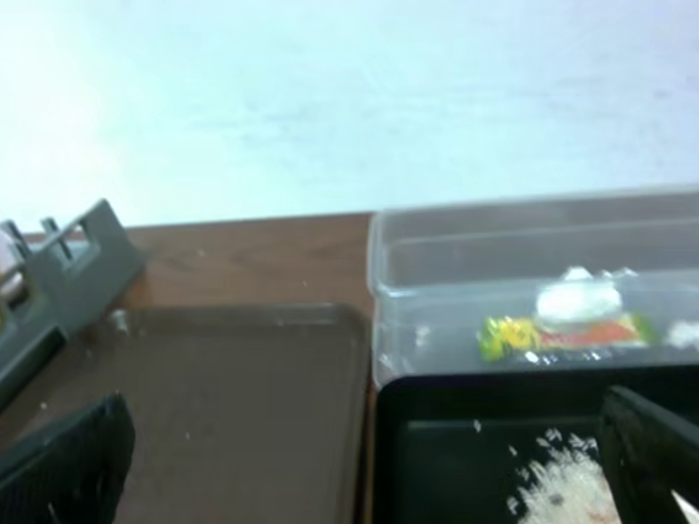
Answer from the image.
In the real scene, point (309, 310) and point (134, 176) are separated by 380 millimeters, point to point.
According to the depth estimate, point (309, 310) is 465 millimeters from the camera.
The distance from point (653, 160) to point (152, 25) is 641 millimeters.
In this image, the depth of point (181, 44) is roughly 574 millimeters.
